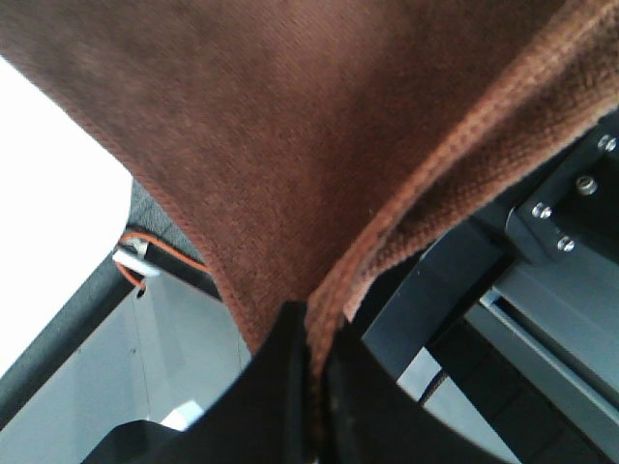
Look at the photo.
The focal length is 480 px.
### Estimate the camera's range to pixel (95, 266). (Unit: metres)
Approximately 0.230 m

### What is the distance between the camera and pixel (612, 326)? (Unit: metres)
Approximately 0.310 m

### How far is pixel (462, 423) from where the picture was taken? (Unit: metres)
Approximately 0.389 m

### How far off is pixel (57, 331) from whoever took this picture? (Unit: metres)
Approximately 0.957 m

